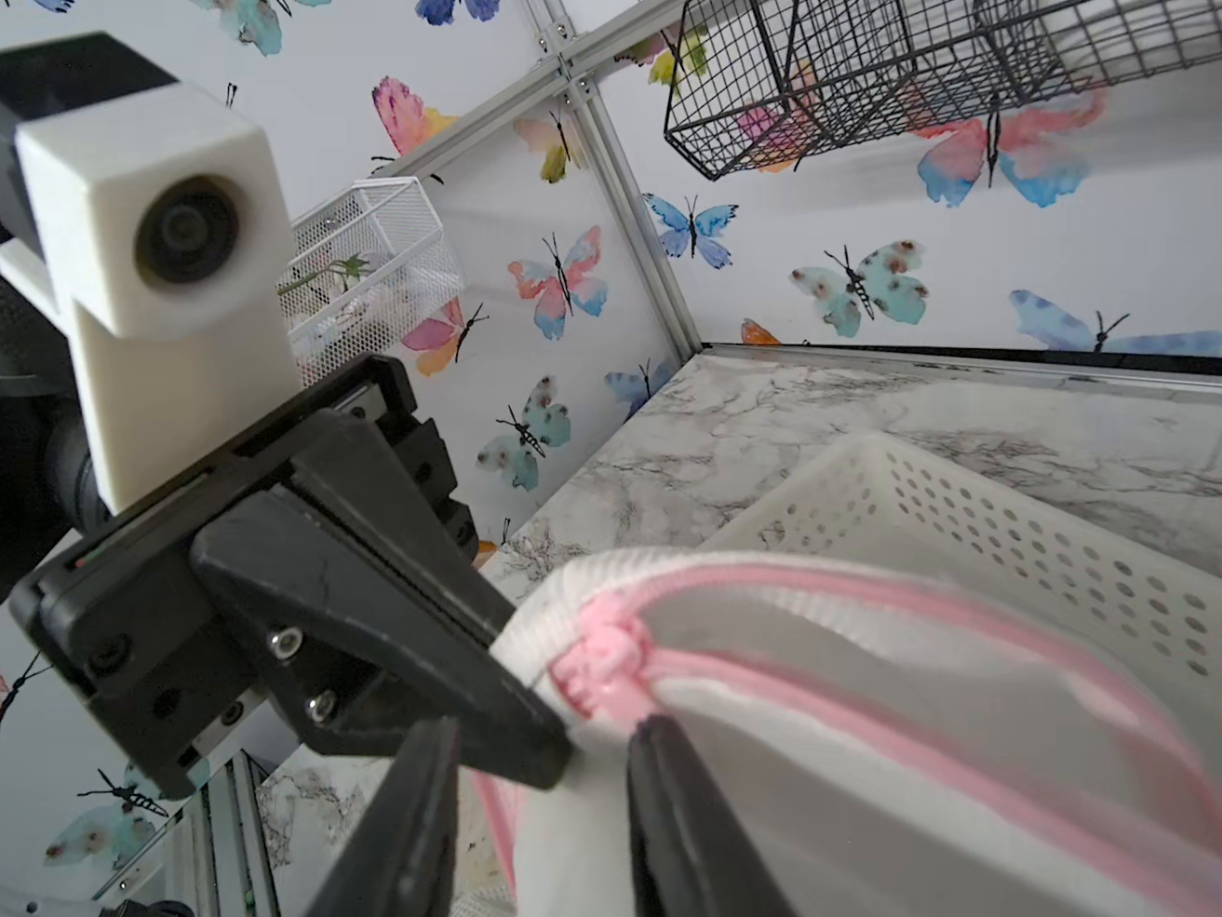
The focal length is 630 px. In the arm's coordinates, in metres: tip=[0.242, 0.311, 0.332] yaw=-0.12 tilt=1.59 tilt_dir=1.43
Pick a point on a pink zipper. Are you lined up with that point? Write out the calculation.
Pink zipper: pixel (604, 651)
Where the gripper would land if it went straight down: (584, 832)
Gap right in the image ≈ 0.015 m
Gap up in the image ≈ 0.010 m
Image right, in the arm's axes = (cos(yaw), sin(yaw)) = (cos(-0.12), sin(-0.12)) = (0.993, -0.120)
Image up, in the arm's axes = (-sin(yaw), cos(yaw)) = (0.120, 0.993)
Move = gap right * image right + gap up * image up = 0.015 * (0.993, -0.120) + 0.010 * (0.120, 0.993) = (0.016, 0.008) m
Target = tip + move = (0.242, 0.311) + (0.016, 0.008) = (0.258, 0.319) m
Distance to move = sqrt(0.016^2 + 0.008^2) = 0.018 m
Lined up (within 0.02 m)? 0.018 < 0.02, so yes
